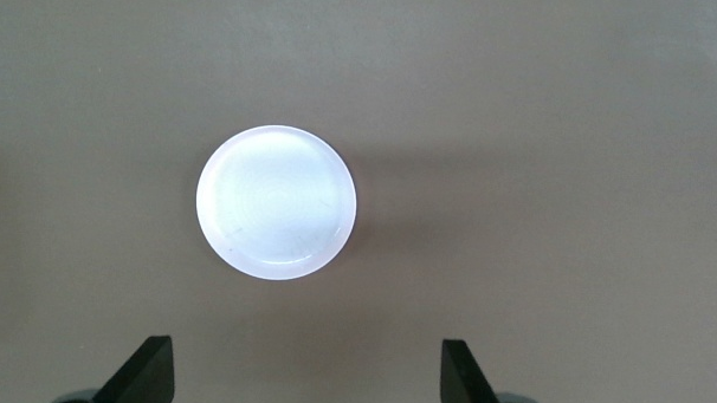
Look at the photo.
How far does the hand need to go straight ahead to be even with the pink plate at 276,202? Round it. 38 centimetres
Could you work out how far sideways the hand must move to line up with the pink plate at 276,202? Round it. left 6 centimetres
